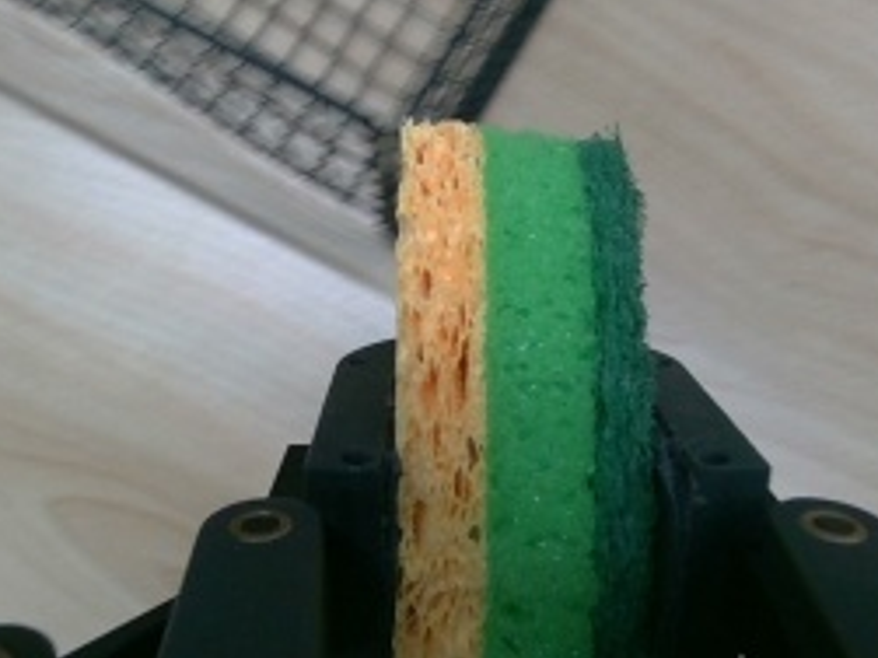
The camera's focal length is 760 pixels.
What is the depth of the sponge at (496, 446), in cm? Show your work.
Physical span ≈ 2.5 cm
Opposite edges: (399, 445), (644, 448)
Apparent span = √((644 - 399)² + (448 - 445)²) = 245 px
Depth = focal length · physical span / apparent span = 760 · 2.5 / 245 = 7.8 cm
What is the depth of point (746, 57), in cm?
24.2
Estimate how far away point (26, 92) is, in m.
0.237
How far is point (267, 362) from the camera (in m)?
0.224
